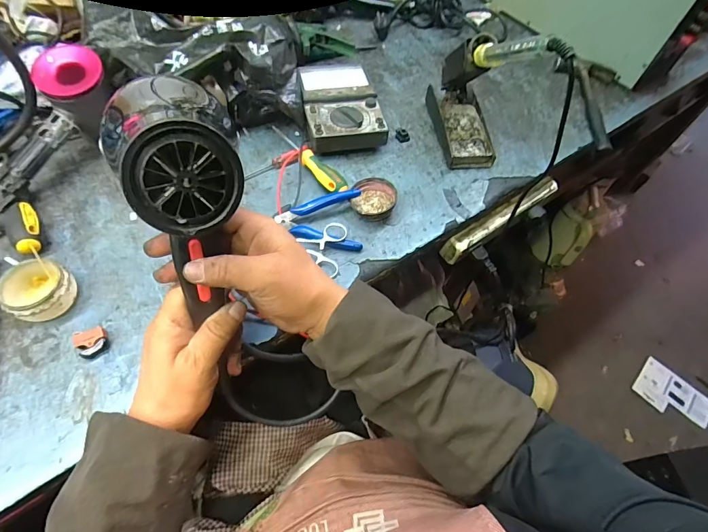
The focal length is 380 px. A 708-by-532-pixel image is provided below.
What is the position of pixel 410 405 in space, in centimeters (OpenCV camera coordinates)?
(5.0, 12.3, 33.9)

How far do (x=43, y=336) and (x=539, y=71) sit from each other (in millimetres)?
869

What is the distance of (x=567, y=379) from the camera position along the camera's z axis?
51.42 inches

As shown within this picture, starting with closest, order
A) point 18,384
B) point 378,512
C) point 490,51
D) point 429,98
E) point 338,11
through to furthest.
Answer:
point 378,512
point 18,384
point 490,51
point 429,98
point 338,11

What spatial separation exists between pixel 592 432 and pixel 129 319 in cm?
141.2

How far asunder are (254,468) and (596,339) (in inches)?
50.56

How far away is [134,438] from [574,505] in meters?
0.32

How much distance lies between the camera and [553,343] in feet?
4.33

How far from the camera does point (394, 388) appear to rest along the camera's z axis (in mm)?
329

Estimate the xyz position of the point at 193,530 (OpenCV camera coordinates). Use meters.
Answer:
(-0.189, 0.311, 0.452)

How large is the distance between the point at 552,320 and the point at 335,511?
48.14 inches

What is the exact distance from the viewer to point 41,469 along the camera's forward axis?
33.9 centimetres

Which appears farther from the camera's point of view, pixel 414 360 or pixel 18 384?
pixel 18 384

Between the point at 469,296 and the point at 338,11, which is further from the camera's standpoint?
the point at 469,296

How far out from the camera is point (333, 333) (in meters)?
0.33

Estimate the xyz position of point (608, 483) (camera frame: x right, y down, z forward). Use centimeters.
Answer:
(17.4, 14.8, 26.2)

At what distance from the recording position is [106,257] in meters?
0.45

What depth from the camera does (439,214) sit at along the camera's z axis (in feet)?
1.70

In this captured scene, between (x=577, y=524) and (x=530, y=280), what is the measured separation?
4.012ft

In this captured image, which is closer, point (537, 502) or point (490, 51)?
point (537, 502)

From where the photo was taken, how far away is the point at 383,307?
1.141 feet

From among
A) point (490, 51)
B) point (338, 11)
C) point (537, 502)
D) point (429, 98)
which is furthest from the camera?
point (338, 11)

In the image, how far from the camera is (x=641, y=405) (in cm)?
124.5
